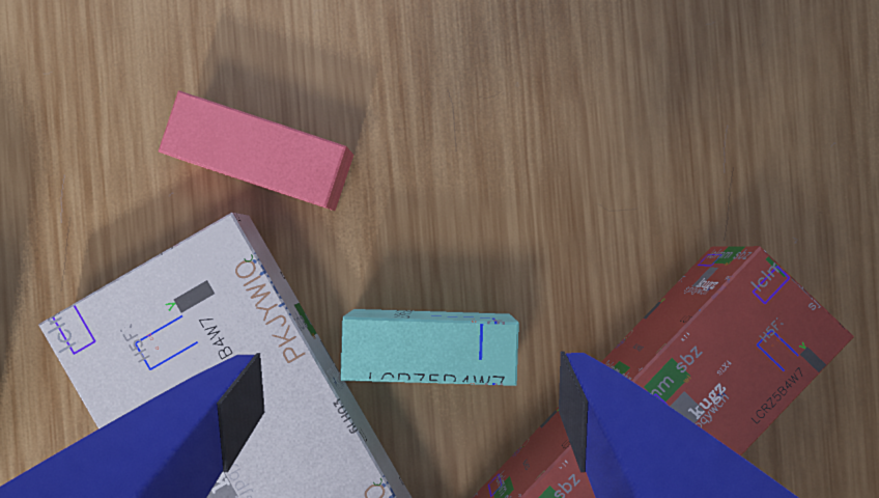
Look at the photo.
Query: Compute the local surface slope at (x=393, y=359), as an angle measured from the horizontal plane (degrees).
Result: 0
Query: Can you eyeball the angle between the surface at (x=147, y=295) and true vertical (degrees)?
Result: 90
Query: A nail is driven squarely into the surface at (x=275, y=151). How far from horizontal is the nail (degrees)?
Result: 90
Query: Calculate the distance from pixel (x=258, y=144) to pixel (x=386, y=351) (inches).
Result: 3.4
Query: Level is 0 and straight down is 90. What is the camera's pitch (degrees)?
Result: 90
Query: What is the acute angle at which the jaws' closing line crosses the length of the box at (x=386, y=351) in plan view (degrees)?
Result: 2
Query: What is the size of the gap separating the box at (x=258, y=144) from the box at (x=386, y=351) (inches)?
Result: 1.5
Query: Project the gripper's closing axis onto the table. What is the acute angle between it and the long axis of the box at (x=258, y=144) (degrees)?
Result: 19
